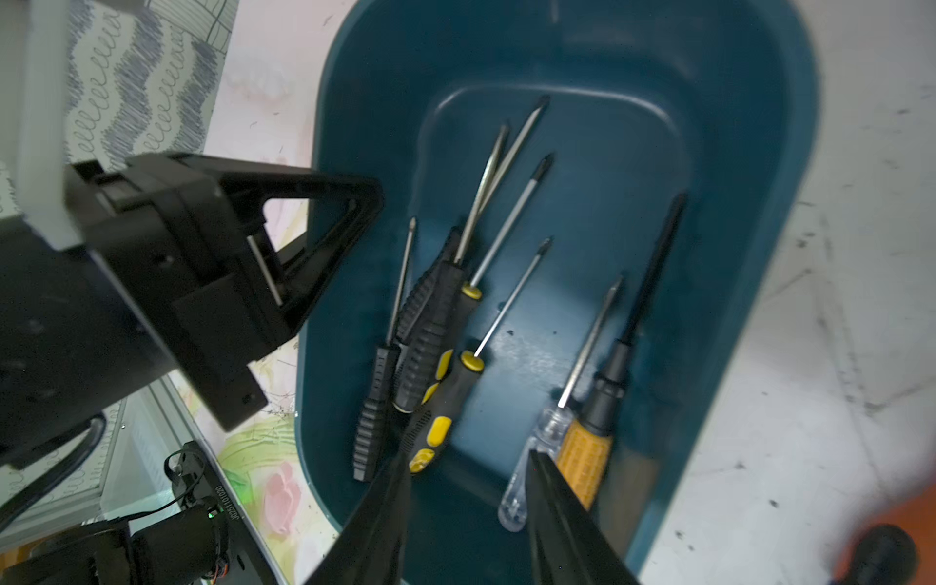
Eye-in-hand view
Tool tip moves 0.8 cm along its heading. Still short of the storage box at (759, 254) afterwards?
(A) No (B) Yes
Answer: B
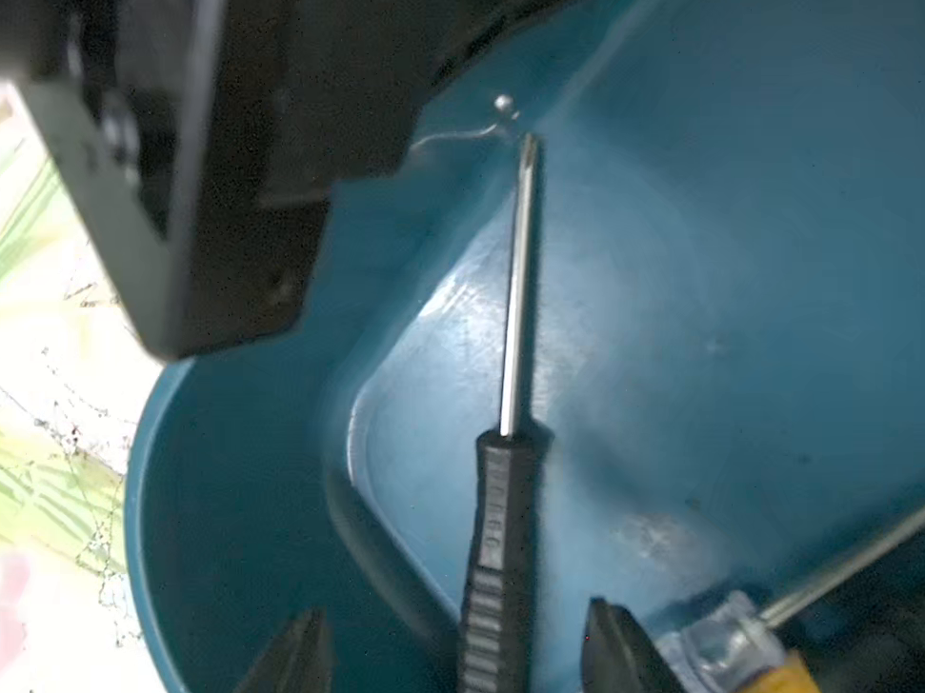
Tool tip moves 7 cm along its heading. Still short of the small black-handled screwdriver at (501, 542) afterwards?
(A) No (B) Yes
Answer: A
